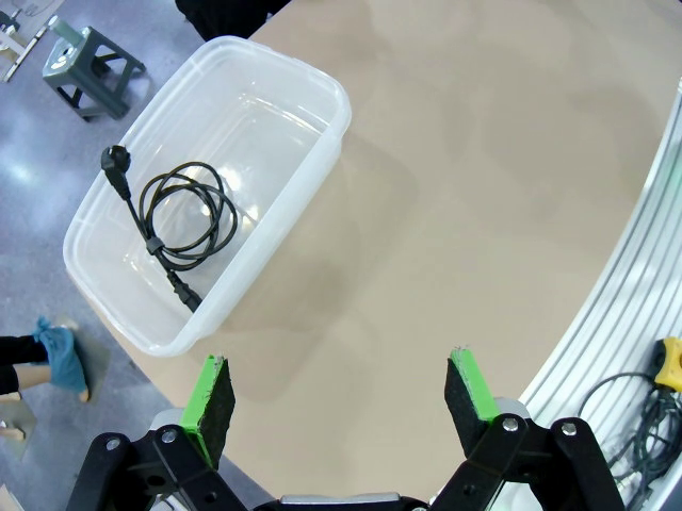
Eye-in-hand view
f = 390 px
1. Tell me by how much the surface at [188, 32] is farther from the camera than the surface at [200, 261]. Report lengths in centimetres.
The surface at [188, 32] is 119.5 centimeters farther back.
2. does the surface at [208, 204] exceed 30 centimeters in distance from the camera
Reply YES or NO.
YES
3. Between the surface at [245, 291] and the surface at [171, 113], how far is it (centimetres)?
Roughly 23.6 centimeters.
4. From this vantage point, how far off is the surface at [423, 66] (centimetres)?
It's roughly 47.6 centimeters from the lens.
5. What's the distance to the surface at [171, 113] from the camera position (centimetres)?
I'd say 41.2 centimeters.
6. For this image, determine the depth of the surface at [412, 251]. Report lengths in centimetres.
About 44.0 centimeters from the camera.
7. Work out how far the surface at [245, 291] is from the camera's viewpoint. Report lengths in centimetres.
Estimated at 45.4 centimeters.
